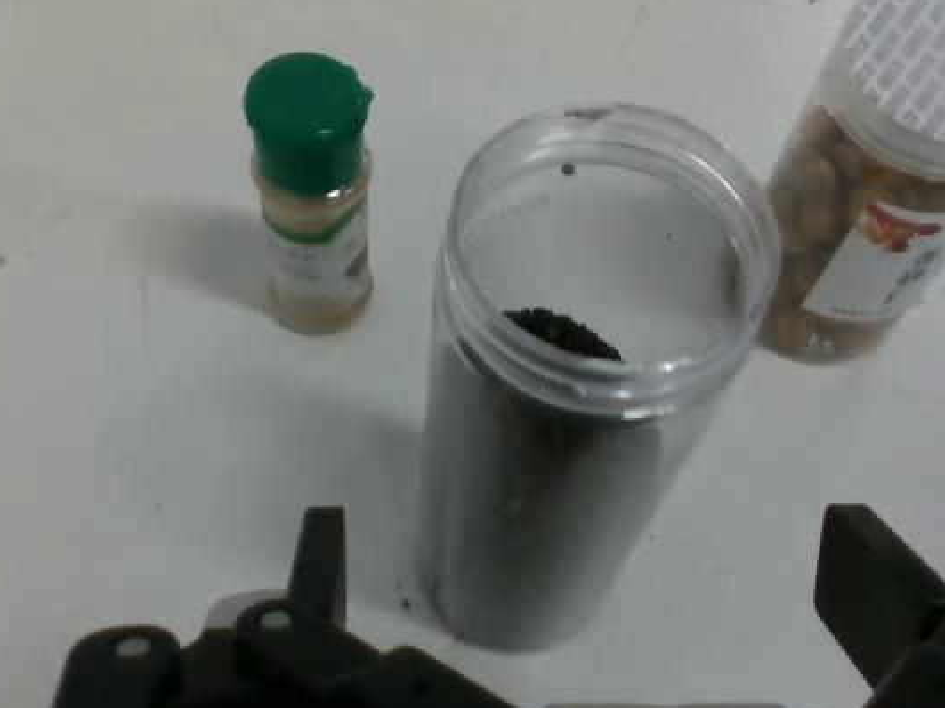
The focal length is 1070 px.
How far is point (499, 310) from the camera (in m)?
0.20
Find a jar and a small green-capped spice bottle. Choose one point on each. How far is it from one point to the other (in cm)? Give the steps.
Jar: at (607, 226), depth ≈ 20.8 cm
Small green-capped spice bottle: at (306, 102), depth ≈ 31.4 cm
Gap across the image ≈ 8.7 cm
Depth gap = 31.4 − 20.8 = 10.6 cm
Total distance = √(gap across the image² + depth gap²) = √(8.7² + 10.6²) = 13.7 cm
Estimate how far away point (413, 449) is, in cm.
37.5
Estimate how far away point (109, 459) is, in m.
0.37
